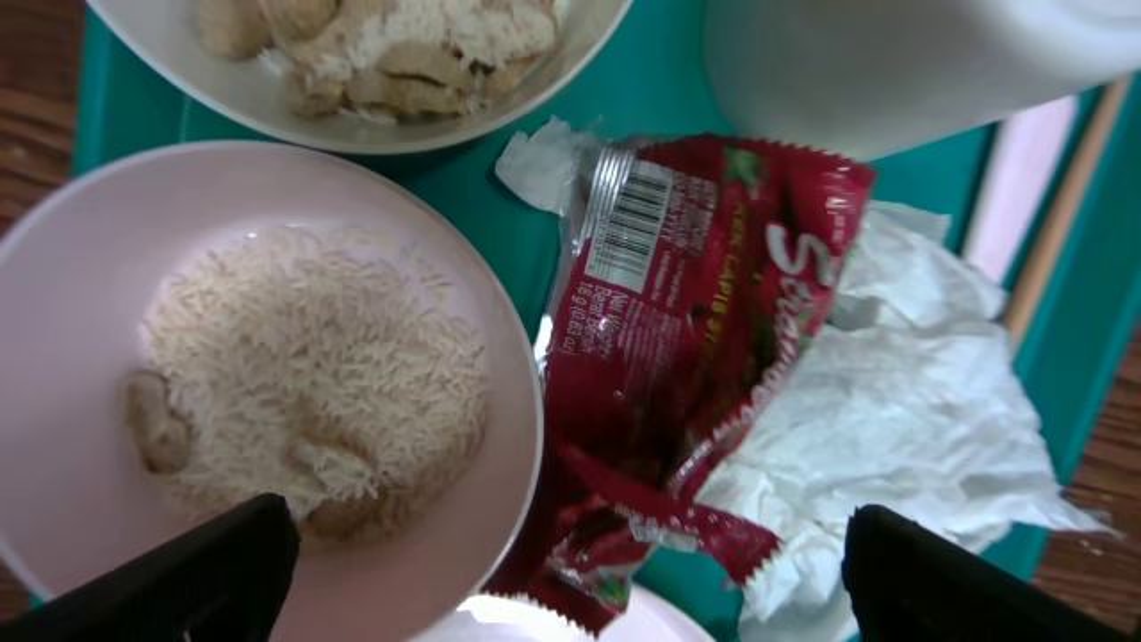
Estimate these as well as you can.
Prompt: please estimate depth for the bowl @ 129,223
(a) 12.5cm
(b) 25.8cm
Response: a

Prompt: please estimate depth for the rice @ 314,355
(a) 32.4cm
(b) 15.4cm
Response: b

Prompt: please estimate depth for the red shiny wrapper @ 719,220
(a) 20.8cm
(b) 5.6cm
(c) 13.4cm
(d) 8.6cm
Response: c

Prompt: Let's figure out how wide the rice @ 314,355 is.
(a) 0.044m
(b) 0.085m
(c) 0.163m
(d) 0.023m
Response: b

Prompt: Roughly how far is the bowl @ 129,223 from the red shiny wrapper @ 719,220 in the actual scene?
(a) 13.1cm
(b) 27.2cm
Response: a

